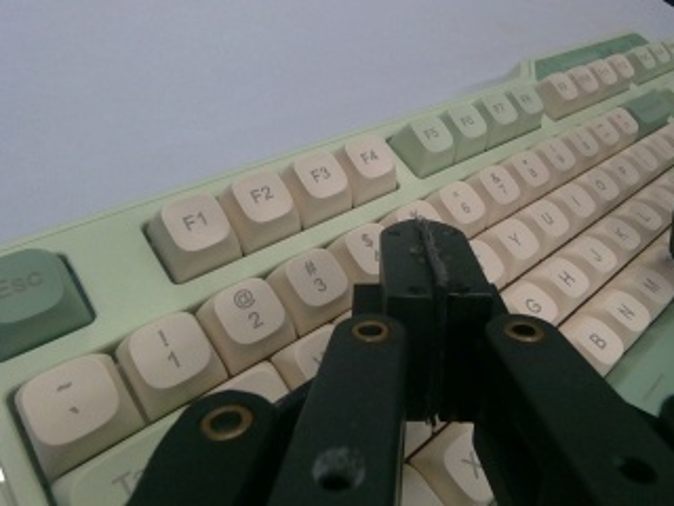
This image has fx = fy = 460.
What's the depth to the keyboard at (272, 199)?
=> 12.4 centimeters
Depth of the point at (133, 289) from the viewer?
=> 11.2 centimeters
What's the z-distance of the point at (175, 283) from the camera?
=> 11.7 centimeters
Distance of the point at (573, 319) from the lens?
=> 13.4 centimeters
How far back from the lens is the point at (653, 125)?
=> 20.5 centimeters
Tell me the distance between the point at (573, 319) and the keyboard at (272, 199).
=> 9.6 centimeters
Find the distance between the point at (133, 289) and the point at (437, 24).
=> 26.3 centimeters
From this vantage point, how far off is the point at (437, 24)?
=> 29.1 centimeters
